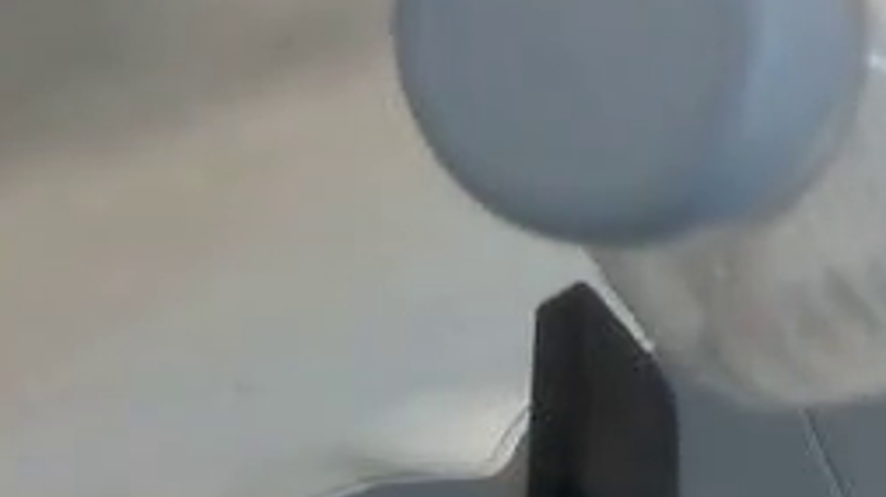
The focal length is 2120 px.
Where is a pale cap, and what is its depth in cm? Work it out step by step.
Location: (625, 22)
Endpoints: (393, 26), (866, 26)
Apparent size = 866 - 393 = 473 px
Real size: about 3.5 cm
Distance = focal length * real size / apparent size = 2120 * 3.5 / 473 = 15.7 cm
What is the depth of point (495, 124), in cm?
15.7
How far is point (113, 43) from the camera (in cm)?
21.4
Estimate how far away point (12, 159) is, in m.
0.237
